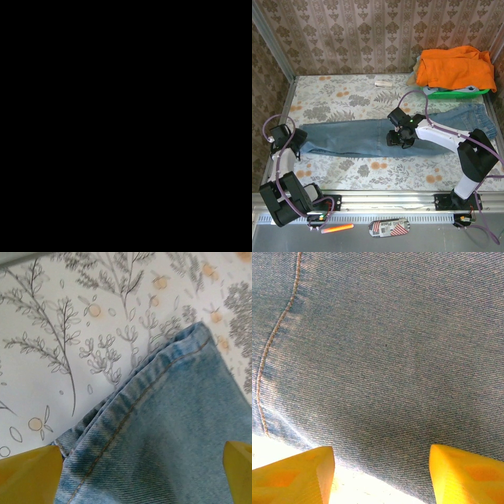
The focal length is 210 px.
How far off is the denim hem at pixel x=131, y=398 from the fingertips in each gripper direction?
The move is 0.6 centimeters left, 0.1 centimeters up and 4.6 centimeters forward.

